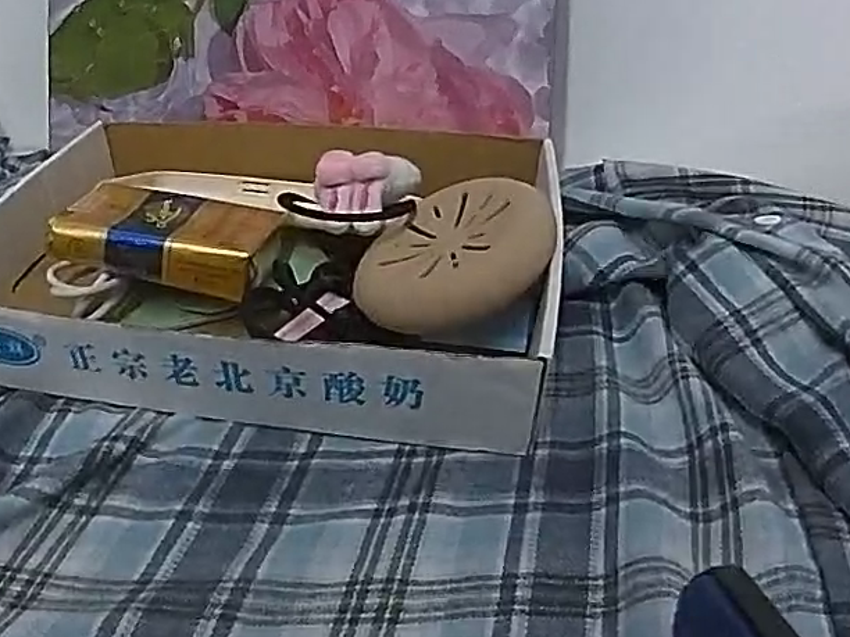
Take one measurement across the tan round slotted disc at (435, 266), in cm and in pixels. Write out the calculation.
Real span ≈ 8.0 cm
Endpoints: (357, 306), (551, 209)
Span in the image = √((551 - 357)² + (306 - 209)²) = 217 px
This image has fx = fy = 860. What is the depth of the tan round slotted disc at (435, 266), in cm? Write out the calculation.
Distance from the camera = focal length × real span / span in the image = 860 × 8.0 / 217 = 31.7 cm
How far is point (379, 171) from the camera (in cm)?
34.6
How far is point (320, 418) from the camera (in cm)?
28.2
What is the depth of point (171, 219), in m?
0.340
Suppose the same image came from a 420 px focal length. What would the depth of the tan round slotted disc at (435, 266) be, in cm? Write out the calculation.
Distance from the camera = focal length × real span / span in the image = 420 × 8.0 / 217 = 15.5 cm
